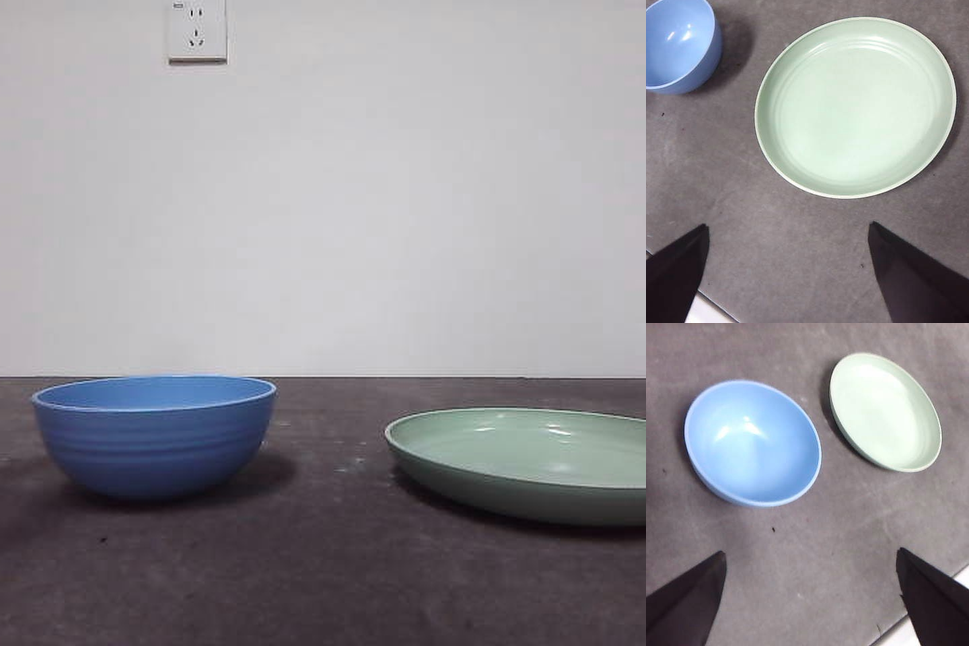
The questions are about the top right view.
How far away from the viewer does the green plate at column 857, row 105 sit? ~0.331 m
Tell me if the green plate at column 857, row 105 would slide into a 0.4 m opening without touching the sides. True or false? True
